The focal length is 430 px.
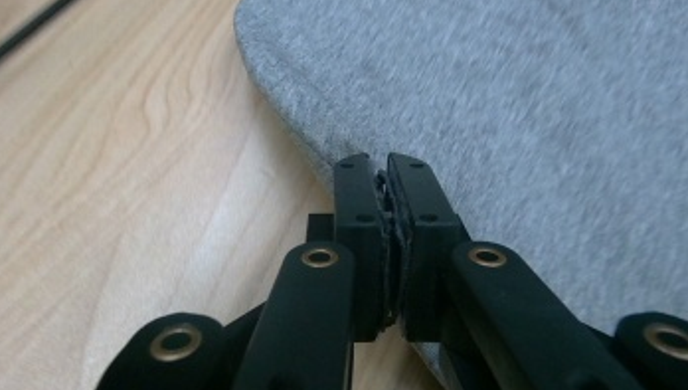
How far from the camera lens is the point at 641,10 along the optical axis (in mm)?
168

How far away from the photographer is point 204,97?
150mm

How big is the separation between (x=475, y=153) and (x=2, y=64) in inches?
6.52

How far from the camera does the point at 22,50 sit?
15.5 cm

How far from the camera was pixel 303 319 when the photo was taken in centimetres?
6.1

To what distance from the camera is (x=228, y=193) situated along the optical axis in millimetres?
135

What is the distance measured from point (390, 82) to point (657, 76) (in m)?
0.10

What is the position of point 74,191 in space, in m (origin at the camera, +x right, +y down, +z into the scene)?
(-0.084, -0.001, 0.133)

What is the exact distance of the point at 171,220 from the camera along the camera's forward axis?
0.428ft

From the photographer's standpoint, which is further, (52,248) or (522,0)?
(522,0)

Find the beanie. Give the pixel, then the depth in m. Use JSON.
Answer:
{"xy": [562, 109], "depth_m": 0.143}

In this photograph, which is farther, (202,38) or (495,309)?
(202,38)

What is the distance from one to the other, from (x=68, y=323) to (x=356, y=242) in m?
0.09

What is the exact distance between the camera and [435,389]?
0.373ft

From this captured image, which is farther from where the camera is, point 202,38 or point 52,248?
point 202,38

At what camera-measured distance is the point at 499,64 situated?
0.15 meters

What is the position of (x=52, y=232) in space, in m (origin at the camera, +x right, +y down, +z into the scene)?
(-0.086, 0.011, 0.127)
